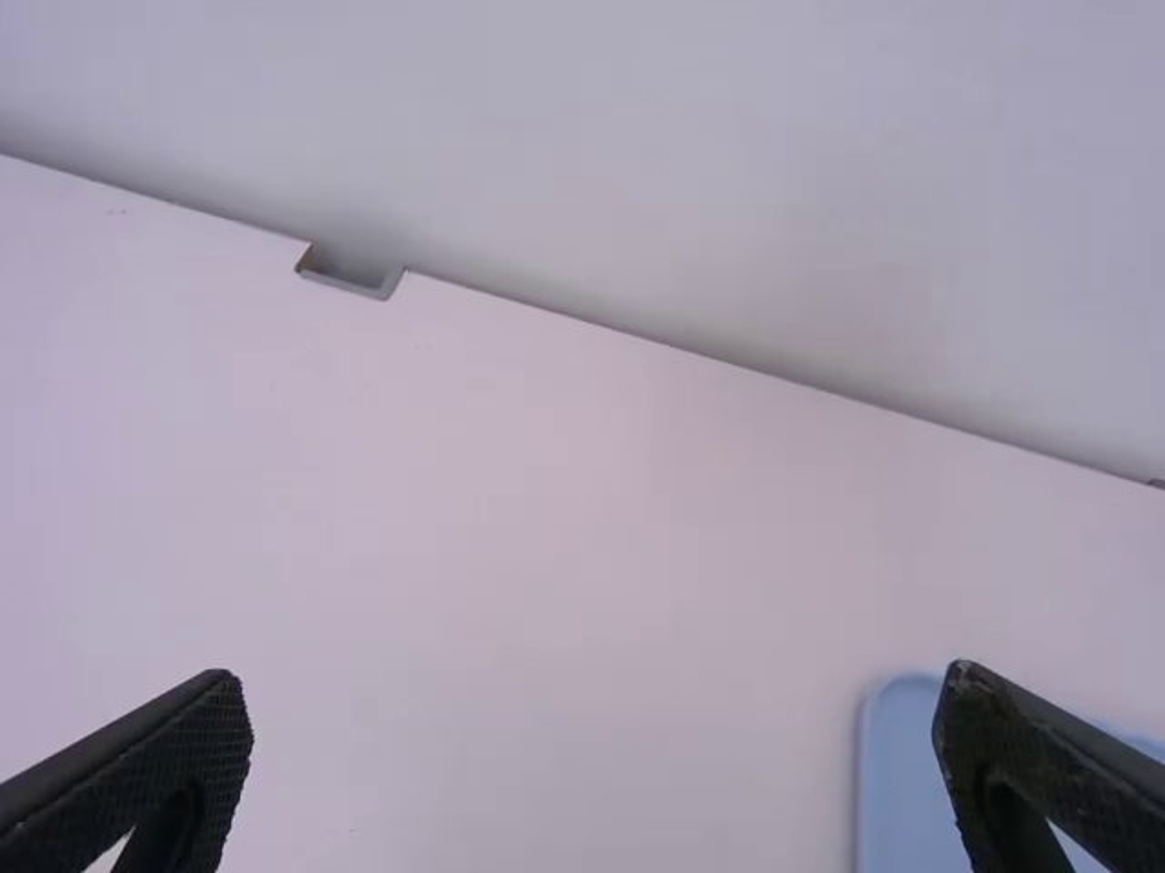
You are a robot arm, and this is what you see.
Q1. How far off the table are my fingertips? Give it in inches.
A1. 9.7 in

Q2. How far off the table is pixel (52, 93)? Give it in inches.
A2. 1.6 in

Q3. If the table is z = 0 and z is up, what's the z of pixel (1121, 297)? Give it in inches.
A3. 4.5 in

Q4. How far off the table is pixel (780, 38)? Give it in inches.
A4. 7.5 in

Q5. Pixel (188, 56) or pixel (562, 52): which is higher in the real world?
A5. pixel (562, 52)

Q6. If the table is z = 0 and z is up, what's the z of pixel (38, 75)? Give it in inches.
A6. 2.1 in

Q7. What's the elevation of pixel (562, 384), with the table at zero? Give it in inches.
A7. 0.0 in

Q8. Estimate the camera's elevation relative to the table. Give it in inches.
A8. 13.5 in

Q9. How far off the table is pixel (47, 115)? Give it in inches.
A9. 0.9 in

